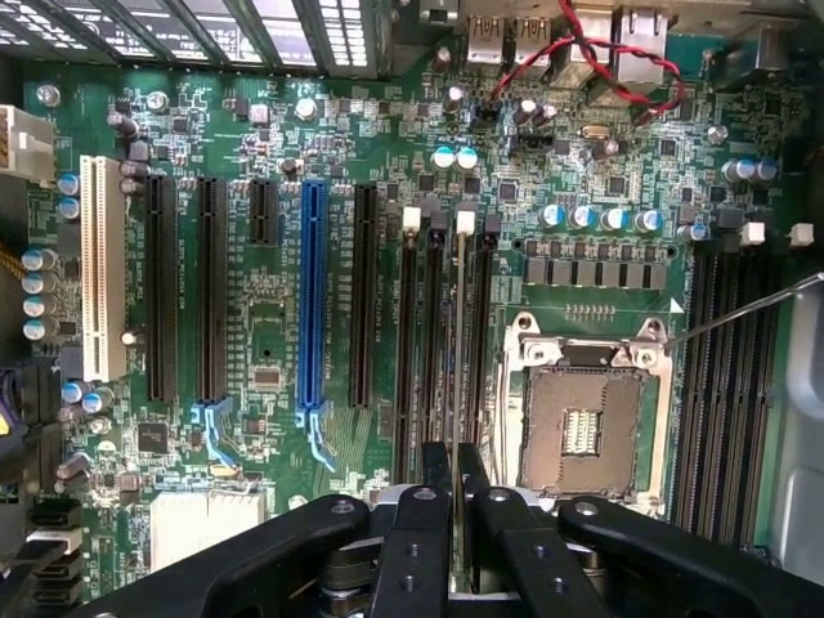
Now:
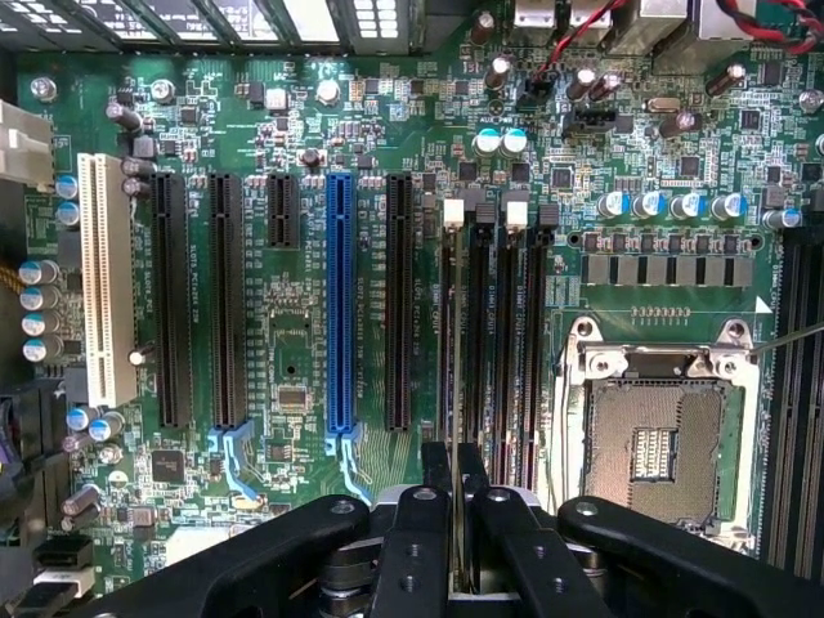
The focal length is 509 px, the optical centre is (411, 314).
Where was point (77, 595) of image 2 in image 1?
[67, 552]
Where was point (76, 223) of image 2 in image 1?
[76, 217]
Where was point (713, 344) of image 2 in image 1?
[634, 338]
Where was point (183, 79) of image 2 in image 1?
[176, 92]
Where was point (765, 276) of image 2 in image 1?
[678, 281]
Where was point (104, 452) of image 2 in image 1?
[95, 423]
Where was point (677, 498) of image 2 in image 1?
[602, 471]
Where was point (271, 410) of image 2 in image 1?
[247, 388]
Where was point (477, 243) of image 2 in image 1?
[432, 246]
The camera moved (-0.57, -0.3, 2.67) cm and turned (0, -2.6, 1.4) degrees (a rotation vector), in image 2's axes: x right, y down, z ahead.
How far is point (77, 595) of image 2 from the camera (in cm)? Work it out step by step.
Match in image 1: (67, 552)
Lens distortion: small
Corrected for the turn = (67, 552) rotated by (0, 2.6, -1.4) degrees = (105, 553)
Shift in y = 553 − 595 = -42 px
Pixels from centre = 553 − 314 = 239 px
Depth = (focal length × move down − pixels from centre × move ahead) / shift = (509 × (-0.3) − 239 × 2.67) / (-42) = (-152.7 − 638.13) / (-42) = -790.83 / (-42) = 18.8 cm
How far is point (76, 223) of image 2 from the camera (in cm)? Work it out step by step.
Match in image 1: (76, 217)
Lens distortion: small
Corrected for the turn = (76, 217) rotated by (0, 2.6, -1.4) degrees = (106, 227)
Shift in x = 106 − 76 = 30 px
Pixels from centre = 106 − 411 = -305 px
Depth = (focal length × move right − pixels from centre × move ahead) / shift = (509 × (-0.57) − (-305) × 2.67) / 30 = (-290.13 − (-814.35)) / 30 = 524.22 / 30 = 17.5 cm
